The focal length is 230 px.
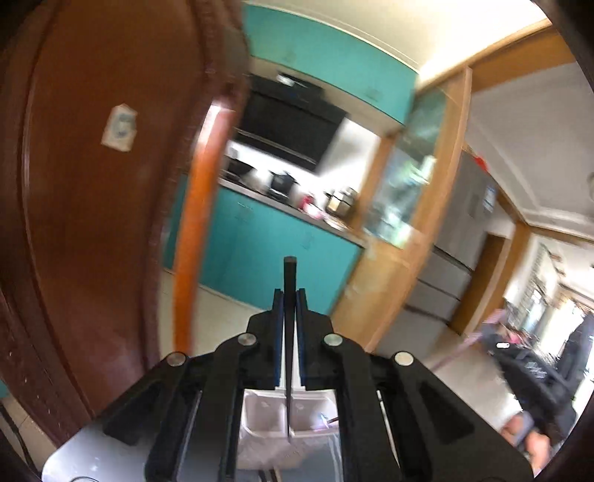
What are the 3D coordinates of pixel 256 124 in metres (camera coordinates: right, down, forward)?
(-0.248, -0.922, 1.666)

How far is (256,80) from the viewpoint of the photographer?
55.68 inches

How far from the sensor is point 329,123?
1.574 metres

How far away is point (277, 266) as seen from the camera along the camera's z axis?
1.531m

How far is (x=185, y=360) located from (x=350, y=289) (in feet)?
5.158

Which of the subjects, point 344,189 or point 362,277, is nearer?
point 362,277

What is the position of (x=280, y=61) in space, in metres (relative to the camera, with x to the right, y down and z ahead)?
(-0.050, -1.349, 1.344)

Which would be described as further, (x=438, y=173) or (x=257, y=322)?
(x=438, y=173)

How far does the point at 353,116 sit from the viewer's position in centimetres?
177.5

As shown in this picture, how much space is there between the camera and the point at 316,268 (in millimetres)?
1558

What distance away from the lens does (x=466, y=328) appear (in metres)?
3.024

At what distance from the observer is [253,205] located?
4.722 feet

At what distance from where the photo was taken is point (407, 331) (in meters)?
1.522

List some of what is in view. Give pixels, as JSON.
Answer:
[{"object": "thin black chopstick", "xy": [289, 334]}, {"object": "white slotted plastic utensil basket", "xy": [267, 408]}]

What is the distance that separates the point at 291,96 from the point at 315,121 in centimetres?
26.5

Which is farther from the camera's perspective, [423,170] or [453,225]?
[453,225]

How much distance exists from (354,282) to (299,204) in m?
0.780

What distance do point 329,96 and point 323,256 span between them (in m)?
1.313
